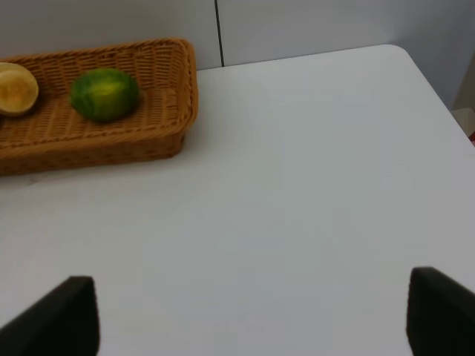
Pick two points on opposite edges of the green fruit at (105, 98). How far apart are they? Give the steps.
Actual size: about 6.5 cm
Opposite edges: (105, 68), (105, 122)
Apparent size = 122 - 68 = 54 px
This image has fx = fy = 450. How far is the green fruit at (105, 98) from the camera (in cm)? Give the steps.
Depth = focal length * actual size / apparent size = 450 * 6.5 / 54 = 54.2 cm
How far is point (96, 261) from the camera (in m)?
0.447
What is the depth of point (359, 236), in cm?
44.6
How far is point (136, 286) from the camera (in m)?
0.424
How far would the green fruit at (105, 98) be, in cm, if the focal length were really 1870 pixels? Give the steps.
Depth = focal length * actual size / apparent size = 1870 * 6.5 / 54 = 225.1 cm
